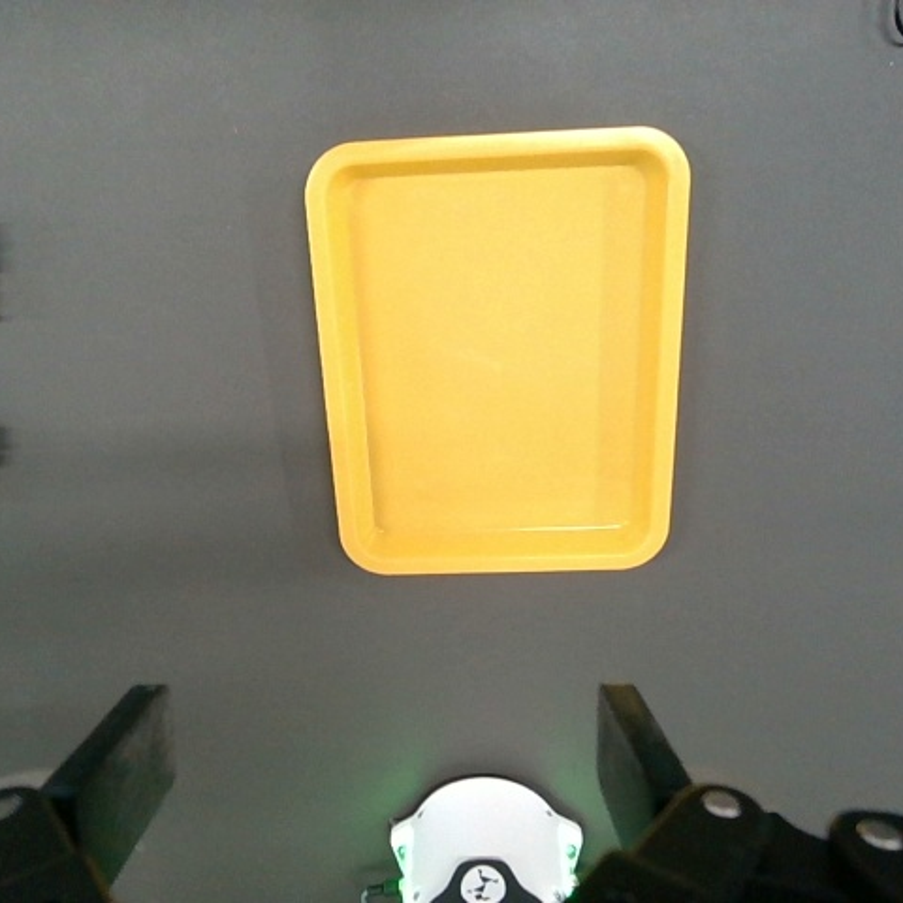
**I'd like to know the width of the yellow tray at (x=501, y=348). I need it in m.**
Around 0.267 meters.

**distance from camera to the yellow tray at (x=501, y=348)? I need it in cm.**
Around 56.1 centimeters.

